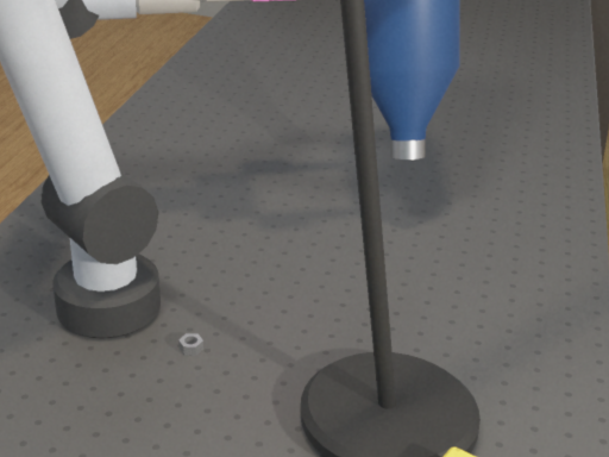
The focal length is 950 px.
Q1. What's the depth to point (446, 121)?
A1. It's roughly 110.1 cm from the lens.

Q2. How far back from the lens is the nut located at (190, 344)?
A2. Looks like 71.4 cm.

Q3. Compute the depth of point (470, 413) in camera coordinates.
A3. The depth is 64.3 cm.

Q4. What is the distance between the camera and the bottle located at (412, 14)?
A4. Looks like 78.4 cm.

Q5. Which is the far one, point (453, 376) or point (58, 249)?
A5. My answer is point (58, 249).

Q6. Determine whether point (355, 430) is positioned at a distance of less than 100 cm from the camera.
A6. yes

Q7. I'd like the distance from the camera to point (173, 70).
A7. About 123.5 cm.

